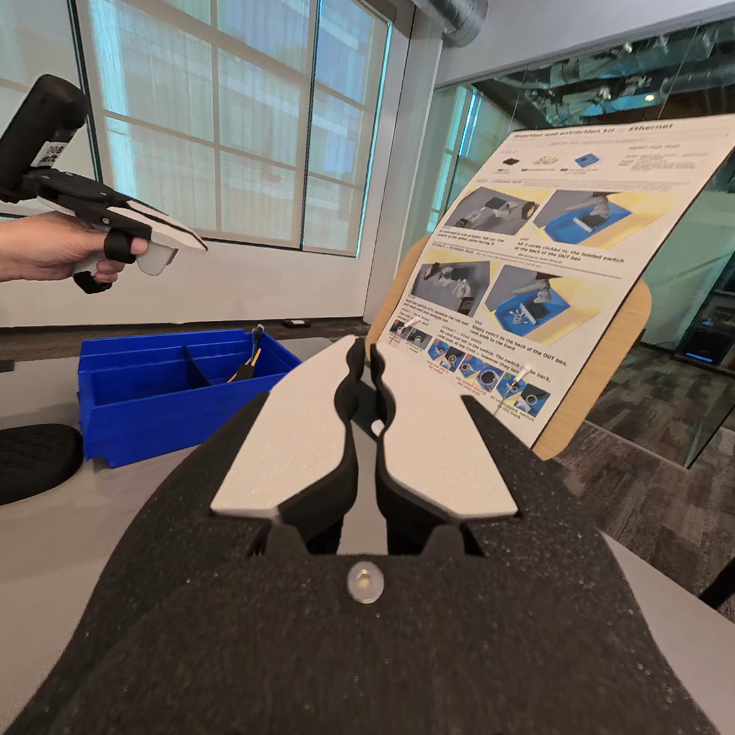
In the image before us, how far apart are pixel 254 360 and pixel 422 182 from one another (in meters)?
3.566

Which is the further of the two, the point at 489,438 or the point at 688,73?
the point at 688,73

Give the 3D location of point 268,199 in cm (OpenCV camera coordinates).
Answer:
(-90.3, -153.1, 281.2)

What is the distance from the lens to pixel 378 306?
3.740m

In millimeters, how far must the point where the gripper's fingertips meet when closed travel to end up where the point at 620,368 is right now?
5136

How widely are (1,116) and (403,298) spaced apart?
283.7 cm

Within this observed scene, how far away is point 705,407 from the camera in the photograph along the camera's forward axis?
3.206 meters

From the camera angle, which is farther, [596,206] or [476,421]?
[596,206]

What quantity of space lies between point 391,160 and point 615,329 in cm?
368.1

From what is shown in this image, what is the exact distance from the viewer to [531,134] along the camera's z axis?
1.583 ft

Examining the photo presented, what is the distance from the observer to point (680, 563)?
4.296 feet

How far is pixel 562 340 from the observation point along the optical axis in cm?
34.4

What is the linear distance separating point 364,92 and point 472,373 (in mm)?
3663

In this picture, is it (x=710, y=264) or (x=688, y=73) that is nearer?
(x=688, y=73)

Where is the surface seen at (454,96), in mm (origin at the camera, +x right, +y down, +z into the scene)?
(851, -2651, 3015)

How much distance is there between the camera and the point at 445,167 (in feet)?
12.880

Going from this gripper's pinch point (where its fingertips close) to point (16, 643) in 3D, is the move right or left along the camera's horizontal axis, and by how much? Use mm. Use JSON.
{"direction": "left", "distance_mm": 267}

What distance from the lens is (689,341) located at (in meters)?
4.878

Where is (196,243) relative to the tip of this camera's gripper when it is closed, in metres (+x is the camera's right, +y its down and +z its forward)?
(-0.200, -0.135, 0.219)

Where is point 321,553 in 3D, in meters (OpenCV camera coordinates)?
(-0.050, 0.203, 0.337)

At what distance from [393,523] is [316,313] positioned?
11.710ft

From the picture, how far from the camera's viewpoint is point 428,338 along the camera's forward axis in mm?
462

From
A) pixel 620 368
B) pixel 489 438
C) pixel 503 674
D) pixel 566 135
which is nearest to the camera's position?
pixel 503 674

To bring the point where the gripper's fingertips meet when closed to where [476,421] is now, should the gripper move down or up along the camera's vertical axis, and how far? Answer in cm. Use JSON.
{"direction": "down", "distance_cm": 2.5}

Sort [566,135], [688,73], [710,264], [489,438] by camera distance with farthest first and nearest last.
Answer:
1. [710,264]
2. [688,73]
3. [566,135]
4. [489,438]

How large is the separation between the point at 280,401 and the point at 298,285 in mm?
3361

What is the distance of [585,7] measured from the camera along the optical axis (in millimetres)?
2021
